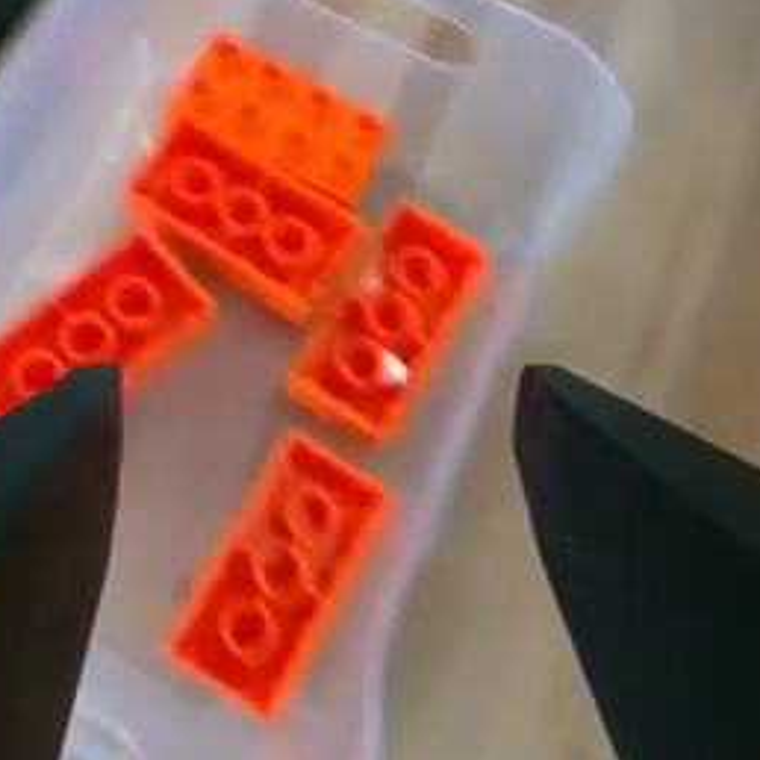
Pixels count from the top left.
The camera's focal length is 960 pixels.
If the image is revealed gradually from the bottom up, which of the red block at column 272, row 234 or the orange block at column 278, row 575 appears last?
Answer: The red block.
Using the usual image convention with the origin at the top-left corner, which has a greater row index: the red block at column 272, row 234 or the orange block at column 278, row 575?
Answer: The orange block.
